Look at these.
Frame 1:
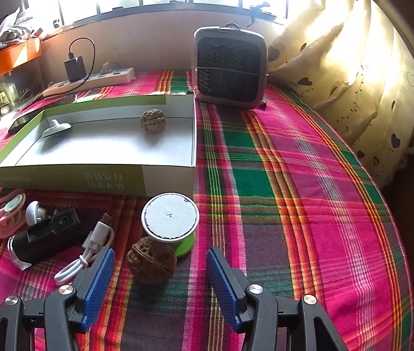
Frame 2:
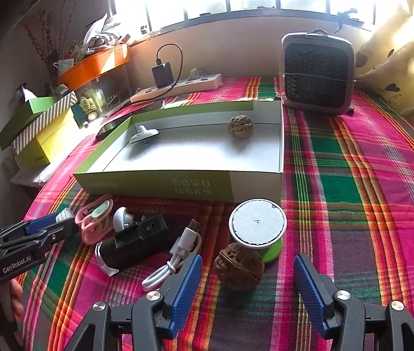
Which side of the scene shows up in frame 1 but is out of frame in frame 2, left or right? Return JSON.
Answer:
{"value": "right"}
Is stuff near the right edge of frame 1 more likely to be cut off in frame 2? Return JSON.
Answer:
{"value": "yes"}
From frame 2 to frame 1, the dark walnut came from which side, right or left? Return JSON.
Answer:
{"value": "right"}
